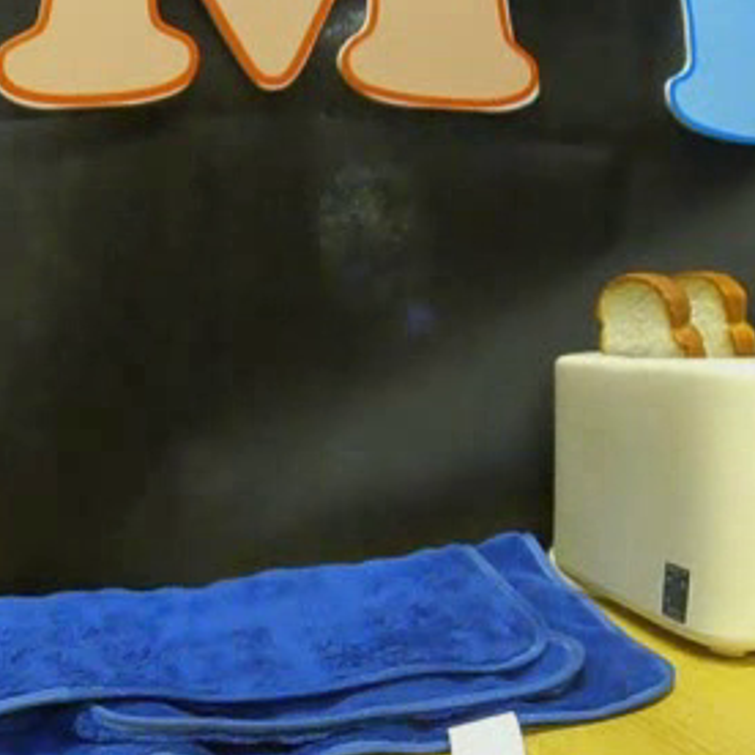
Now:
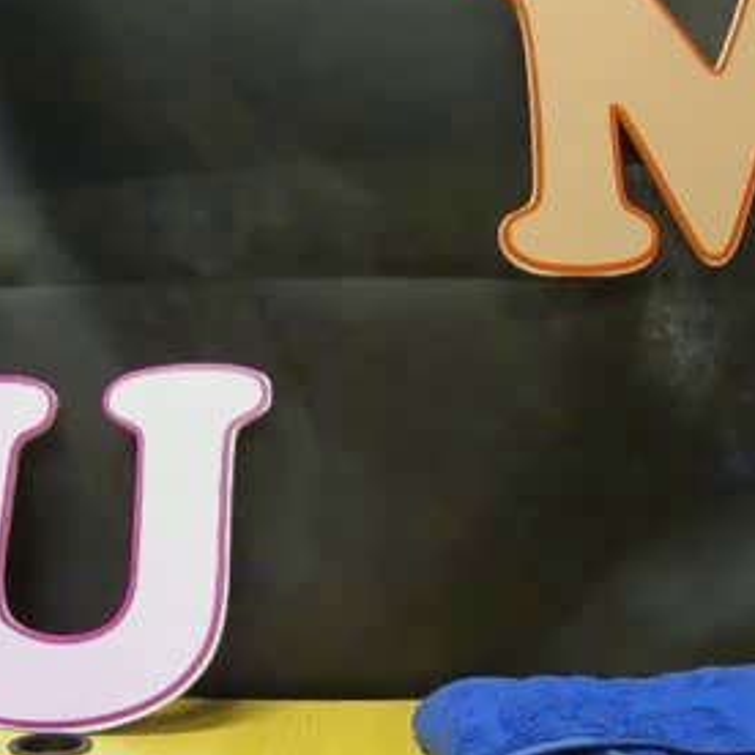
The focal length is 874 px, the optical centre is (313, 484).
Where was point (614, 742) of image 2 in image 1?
[96, 694]
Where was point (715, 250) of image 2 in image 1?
[273, 72]
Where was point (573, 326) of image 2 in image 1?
[93, 167]
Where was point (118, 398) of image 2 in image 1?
out of view
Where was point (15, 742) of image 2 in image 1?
out of view
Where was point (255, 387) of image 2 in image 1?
out of view
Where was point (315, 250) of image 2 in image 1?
out of view
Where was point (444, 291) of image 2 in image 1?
out of view
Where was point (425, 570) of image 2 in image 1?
out of view
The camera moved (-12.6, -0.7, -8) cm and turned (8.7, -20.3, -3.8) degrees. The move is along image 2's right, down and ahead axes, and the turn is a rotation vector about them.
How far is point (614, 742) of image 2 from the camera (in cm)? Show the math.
Match in image 1: (96, 694)
Lens distortion: too large to triangulate
Depth ≈ 40.3 cm
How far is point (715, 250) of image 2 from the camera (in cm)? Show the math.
Match in image 1: (273, 72)
Lens distortion: too large to triangulate
Depth ≈ 56.1 cm
